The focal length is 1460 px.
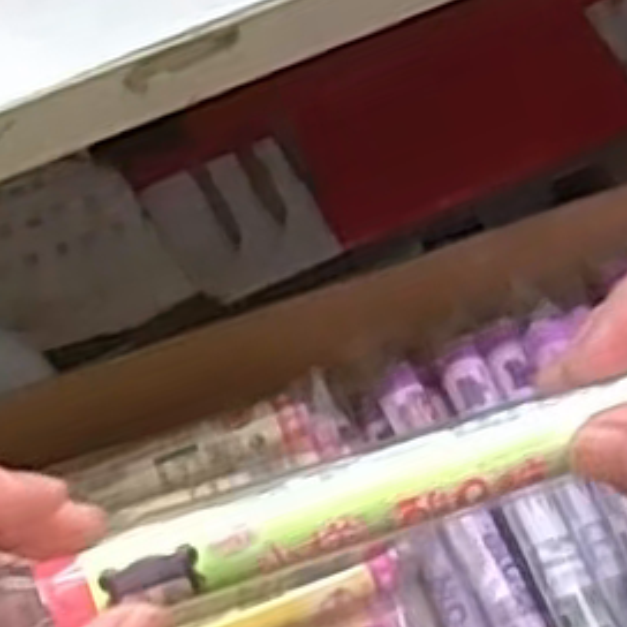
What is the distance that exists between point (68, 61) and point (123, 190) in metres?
0.369

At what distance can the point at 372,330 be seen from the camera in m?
0.546

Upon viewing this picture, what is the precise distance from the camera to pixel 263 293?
668mm

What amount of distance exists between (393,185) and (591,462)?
0.405 metres

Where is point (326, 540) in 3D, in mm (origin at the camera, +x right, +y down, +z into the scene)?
(3, 46, 294)

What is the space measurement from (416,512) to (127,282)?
397 millimetres

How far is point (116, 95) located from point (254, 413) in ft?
0.625

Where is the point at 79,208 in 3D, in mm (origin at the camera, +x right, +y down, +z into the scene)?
(-109, -49, 695)

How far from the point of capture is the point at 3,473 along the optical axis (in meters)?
0.282

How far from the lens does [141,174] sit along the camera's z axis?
2.296 feet

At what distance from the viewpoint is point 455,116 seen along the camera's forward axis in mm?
700

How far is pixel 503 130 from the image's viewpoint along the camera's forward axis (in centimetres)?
69.6

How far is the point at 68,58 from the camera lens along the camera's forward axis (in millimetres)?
331

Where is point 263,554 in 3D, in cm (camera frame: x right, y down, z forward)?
(-1.0, 4.8, 29.2)

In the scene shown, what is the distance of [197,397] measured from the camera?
0.542 meters

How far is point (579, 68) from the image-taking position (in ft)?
2.324
